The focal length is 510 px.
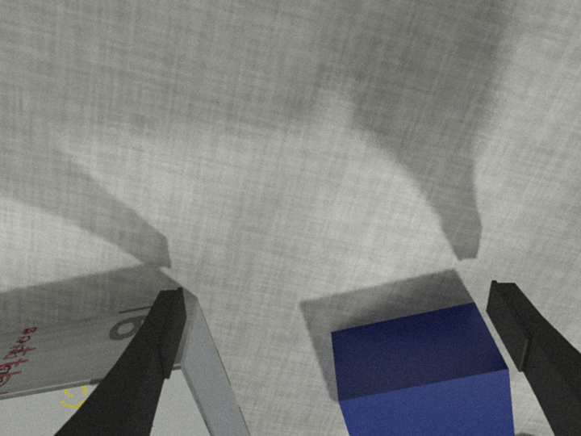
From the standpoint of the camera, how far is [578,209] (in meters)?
0.14

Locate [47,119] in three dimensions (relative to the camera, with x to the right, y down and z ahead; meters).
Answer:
(-0.061, -0.025, 0.130)

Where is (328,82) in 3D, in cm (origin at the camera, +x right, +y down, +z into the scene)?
(0.9, -3.3, 12.6)

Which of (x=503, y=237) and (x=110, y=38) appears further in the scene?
(x=503, y=237)

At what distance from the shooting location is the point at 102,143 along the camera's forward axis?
13.3cm

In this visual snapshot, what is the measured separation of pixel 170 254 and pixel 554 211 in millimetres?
109

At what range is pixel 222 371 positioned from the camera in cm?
17.0

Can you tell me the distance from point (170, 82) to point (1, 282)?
0.08 meters

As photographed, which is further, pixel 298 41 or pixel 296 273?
pixel 296 273

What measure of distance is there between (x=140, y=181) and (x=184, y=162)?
1.4cm

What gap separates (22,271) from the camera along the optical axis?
15.2cm

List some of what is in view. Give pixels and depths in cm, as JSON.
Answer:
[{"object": "block", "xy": [424, 376], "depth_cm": 13.9}]

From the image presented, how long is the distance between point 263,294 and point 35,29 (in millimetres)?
92

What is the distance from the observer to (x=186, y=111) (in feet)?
0.42

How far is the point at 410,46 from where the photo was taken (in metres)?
0.12

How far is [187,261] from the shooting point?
5.93 inches

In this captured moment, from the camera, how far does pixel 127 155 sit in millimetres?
135
